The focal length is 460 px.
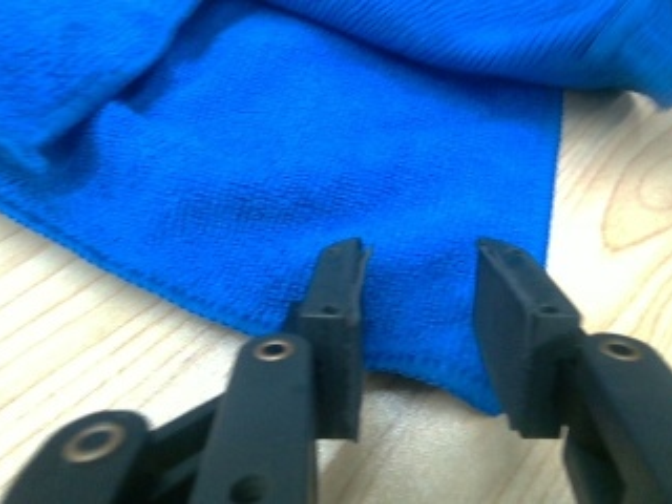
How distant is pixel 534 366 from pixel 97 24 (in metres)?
0.156

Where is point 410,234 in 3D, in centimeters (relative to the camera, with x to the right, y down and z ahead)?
(1.7, -0.4, 10.1)

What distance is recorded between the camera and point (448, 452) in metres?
0.098

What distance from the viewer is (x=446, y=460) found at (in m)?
0.097

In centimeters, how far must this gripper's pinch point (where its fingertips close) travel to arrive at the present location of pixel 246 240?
4.4

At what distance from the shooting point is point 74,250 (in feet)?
0.407

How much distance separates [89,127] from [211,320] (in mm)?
67

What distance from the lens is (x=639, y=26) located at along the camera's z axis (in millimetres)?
112

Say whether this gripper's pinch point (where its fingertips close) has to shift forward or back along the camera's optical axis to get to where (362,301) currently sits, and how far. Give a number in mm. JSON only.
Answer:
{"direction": "back", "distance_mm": 26}

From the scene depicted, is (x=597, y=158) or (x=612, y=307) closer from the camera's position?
(x=612, y=307)

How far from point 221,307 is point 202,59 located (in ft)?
0.300

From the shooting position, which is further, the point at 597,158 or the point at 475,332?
the point at 597,158

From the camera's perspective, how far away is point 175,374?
4.36 inches

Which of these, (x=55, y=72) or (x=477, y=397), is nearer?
(x=477, y=397)

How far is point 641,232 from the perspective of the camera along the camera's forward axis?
120 millimetres

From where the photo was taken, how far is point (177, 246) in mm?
122

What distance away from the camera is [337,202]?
120mm

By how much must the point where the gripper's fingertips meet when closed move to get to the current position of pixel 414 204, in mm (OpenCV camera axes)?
(1, -20, 5)

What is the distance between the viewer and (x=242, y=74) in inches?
5.97

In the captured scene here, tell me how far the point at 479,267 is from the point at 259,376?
0.049m

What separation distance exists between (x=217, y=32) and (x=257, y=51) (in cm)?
1.8

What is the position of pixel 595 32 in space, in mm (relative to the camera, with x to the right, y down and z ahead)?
(70, -60, 118)

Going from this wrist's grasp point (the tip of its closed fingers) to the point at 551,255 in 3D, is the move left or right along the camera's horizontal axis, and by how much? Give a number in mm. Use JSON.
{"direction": "right", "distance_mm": 37}

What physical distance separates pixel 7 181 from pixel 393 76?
0.116 metres

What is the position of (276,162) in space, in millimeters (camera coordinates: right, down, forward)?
(-17, -25, 130)
